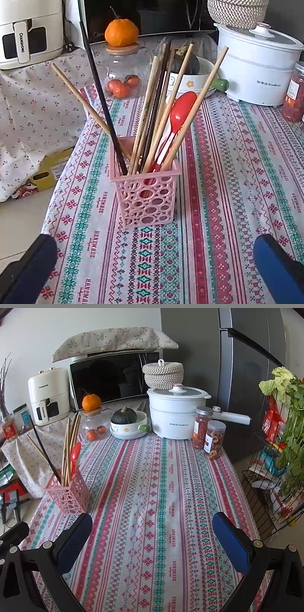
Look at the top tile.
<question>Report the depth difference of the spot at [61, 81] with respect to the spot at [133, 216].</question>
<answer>Subtracting the depth of the spot at [133, 216] from that of the spot at [61, 81] gives 0.360 m.</answer>
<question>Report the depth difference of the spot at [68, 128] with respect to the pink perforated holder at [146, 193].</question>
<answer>Subtracting the depth of the pink perforated holder at [146, 193] from that of the spot at [68, 128] gives 0.475 m.</answer>
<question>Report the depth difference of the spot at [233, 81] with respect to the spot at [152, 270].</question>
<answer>Subtracting the depth of the spot at [152, 270] from that of the spot at [233, 81] gives 0.279 m.</answer>
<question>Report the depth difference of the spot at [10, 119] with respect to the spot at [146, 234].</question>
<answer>Subtracting the depth of the spot at [146, 234] from that of the spot at [10, 119] gives 0.318 m.</answer>
